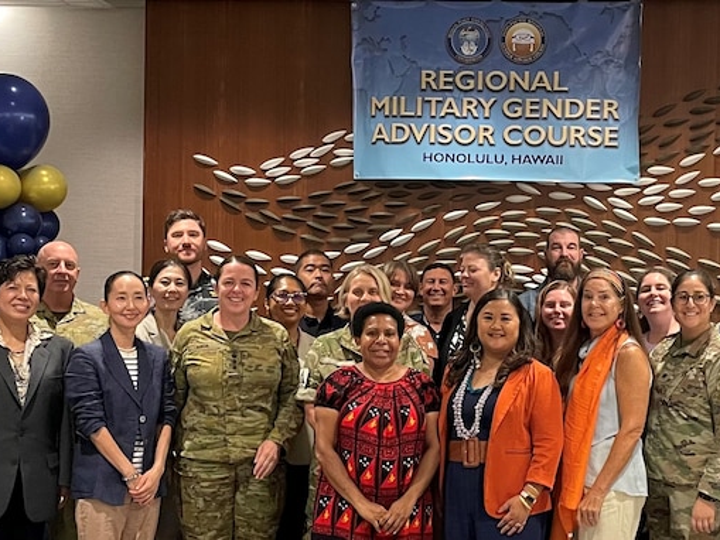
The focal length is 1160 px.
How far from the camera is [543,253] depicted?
6.37 m

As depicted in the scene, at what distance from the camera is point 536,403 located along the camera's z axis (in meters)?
3.85

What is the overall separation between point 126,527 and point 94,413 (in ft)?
1.54

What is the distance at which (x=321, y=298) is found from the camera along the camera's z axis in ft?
17.3

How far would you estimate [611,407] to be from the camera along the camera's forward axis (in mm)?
3969

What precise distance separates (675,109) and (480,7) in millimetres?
1226

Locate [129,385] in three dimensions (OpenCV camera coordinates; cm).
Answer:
(-83, 42, 425)

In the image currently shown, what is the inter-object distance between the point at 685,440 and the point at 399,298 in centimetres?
145

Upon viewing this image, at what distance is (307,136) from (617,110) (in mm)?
1739

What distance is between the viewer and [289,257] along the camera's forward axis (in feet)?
21.5

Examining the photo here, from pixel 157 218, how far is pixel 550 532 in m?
3.41

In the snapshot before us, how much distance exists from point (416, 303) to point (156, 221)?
72.7 inches

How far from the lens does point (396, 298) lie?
494 cm

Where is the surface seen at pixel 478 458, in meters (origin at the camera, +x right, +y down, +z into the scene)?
(0.40, 0.64, 3.91)

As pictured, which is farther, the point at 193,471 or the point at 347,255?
the point at 347,255

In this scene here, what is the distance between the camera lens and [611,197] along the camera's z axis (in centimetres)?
637

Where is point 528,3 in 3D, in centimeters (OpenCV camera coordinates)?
(94, -148, 638)

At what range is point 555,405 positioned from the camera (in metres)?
3.86

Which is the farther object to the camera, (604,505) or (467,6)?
(467,6)

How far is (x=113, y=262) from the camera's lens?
670cm

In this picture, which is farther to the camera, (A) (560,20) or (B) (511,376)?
(A) (560,20)
